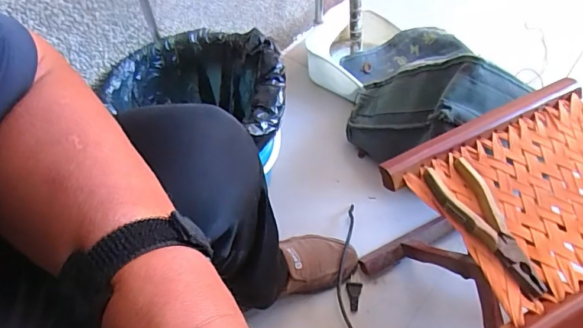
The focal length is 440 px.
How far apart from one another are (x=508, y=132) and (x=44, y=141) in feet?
1.698

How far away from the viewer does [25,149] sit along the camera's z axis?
23.8 cm

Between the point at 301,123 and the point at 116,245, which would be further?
the point at 301,123

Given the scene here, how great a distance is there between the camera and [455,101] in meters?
0.676

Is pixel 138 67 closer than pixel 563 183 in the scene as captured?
No

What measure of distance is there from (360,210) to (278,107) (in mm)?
287

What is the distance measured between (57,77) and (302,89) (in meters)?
0.780

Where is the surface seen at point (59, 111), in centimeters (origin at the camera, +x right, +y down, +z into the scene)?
(-13.4, -3.0, 25.1)

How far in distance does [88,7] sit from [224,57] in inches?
9.20

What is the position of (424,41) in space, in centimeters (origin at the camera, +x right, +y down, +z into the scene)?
(30.4, -28.1, 99.8)

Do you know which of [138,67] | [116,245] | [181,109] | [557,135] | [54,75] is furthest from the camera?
[138,67]

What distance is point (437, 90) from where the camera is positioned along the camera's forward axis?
29.35 inches

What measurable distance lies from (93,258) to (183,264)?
43 mm

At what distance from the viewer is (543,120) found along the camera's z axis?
0.564 m

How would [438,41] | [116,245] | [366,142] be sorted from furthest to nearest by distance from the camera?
[438,41]
[366,142]
[116,245]

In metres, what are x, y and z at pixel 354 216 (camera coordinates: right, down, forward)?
(0.119, 0.099, 0.823)

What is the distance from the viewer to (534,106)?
57.3 cm

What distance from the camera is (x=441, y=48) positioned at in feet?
3.232

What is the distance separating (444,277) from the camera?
2.373 feet

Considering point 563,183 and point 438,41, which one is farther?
point 438,41

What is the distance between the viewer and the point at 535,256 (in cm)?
46.9

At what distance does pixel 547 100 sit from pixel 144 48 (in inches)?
24.93

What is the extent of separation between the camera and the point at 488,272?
1.506ft
